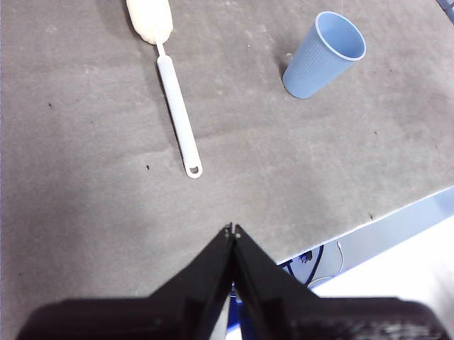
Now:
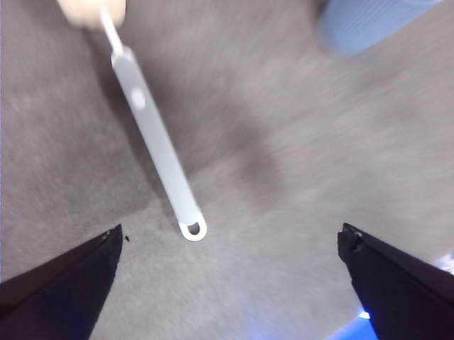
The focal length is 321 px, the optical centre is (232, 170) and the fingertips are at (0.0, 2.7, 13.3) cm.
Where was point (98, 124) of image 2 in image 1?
[139, 96]
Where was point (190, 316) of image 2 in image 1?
[184, 225]
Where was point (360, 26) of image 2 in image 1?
[307, 75]
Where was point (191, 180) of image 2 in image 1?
[194, 142]
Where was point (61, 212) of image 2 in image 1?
[105, 140]
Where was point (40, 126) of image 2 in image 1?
[100, 88]
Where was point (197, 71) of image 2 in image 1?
[206, 82]
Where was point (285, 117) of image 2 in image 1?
[257, 121]
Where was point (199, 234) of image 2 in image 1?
[197, 174]
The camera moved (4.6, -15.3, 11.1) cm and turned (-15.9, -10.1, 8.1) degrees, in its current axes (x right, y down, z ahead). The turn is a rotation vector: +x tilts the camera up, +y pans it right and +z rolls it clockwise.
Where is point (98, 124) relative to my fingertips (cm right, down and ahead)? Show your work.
In image 1: (139, 96)
Lens distortion: small
Without the rotation = (139, 96) rotated by (15.9, 10.1, -8.1) degrees = (175, 10)
Parallax in y = 10 - 124 = -114 px
Pixels from centre = 10 - 170 = -160 px
Depth = (focal length · move down - pixels from centre · move ahead) / parallax = (321 · (-15.3) - (-160) · 11.1) / (-114) = (-4911.3 - (-1776)) / (-114) = -3135.3 / (-114) = 27.5 cm
Right of the camera ≈ -11.3 cm
Down from the camera ≈ -3.9 cm
Offset = (right, down, depth) - fingertips = (-11.3, -3.9, 27.5) - (0.0, 2.7, 13.3) = (-11.3, -6.6, 14.2) cm
Between the fingers? no
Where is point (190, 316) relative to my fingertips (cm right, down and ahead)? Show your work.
In image 1: (184, 225)
Lens distortion: small
Without the rotation = (184, 225) rotated by (15.9, 10.1, -8.1) degrees = (243, 137)
Parallax in y = 137 - 316 = -179 px
Pixels from centre = 137 - 170 = -33 px
Depth = (focal length · move down - pixels from centre · move ahead) / parallax = (321 · (-15.3) - (-33) · 11.1) / (-179) = (-4911.3 - (-366.3)) / (-179) = -4545 / (-179) = 25.4 cm
Right of the camera = (x - centre x) · depth / focal length = (190 - 232) · 25.4 / 321 = -3.3 cm
Down from the camera = (y - centre y) · depth / focal length = (316 - 170) · 25.4 / 321 = 11.6 cm
Offset = (right, down, depth) - fingertips = (-3.3, 11.6, 25.4) - (0.0, 2.7, 13.3) = (-3.3, 8.9, 12.1) cm
Between the fingers? no
